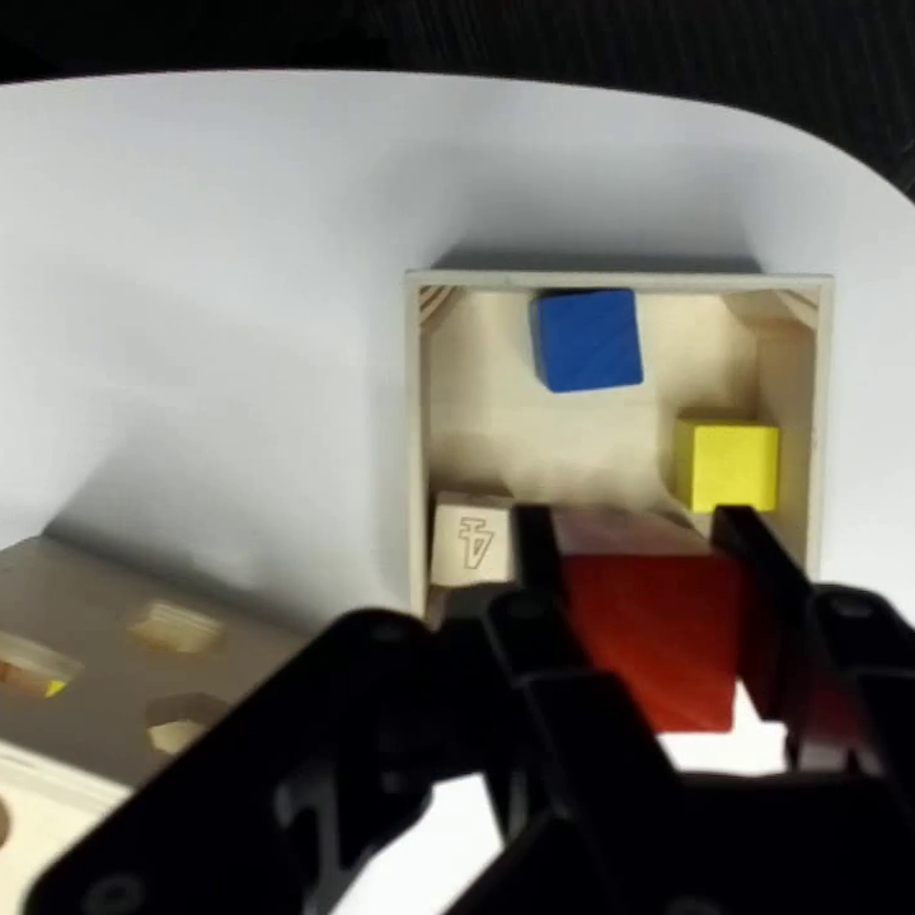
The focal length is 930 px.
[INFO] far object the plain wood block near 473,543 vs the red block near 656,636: plain wood block
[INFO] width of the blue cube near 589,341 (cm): 3.3
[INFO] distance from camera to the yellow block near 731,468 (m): 0.327
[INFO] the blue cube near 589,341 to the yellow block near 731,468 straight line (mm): 75
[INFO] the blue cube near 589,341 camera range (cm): 29.5
